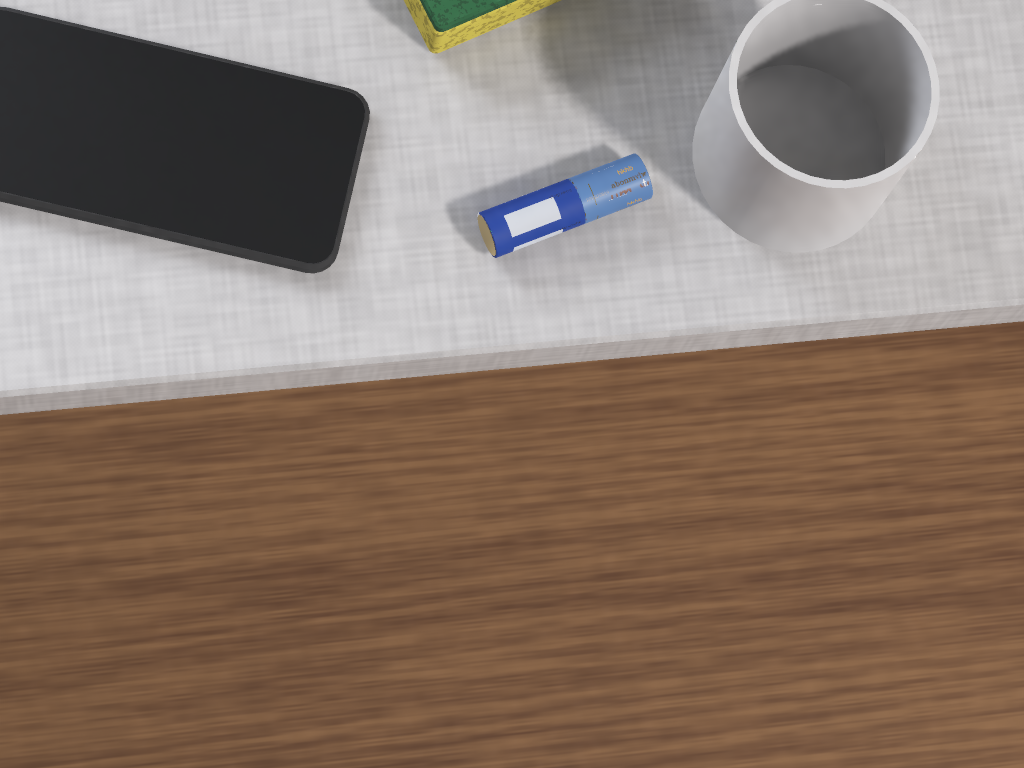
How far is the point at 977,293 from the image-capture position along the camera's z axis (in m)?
1.243

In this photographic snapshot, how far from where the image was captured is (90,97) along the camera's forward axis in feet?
3.983

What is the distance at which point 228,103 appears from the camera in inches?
48.02

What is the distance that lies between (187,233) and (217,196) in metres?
0.018

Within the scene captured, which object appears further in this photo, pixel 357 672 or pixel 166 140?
pixel 357 672

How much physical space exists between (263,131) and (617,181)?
5.28 inches

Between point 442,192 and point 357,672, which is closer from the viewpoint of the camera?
point 442,192

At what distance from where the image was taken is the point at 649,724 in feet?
6.939

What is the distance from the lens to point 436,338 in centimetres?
121.4

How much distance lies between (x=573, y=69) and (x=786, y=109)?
0.083 meters

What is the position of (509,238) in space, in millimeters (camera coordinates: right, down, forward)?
(-1, -54, 1210)

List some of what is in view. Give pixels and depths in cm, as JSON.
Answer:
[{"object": "battery", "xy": [565, 205], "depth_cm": 121.4}]

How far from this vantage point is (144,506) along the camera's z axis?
2.114 m

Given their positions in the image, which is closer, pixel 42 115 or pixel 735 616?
pixel 42 115

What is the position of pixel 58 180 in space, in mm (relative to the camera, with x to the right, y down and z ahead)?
(-168, -76, 1205)

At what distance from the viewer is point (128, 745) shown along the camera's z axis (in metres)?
2.074

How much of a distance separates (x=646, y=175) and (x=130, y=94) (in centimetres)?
19.6

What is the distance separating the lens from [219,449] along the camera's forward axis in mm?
2129
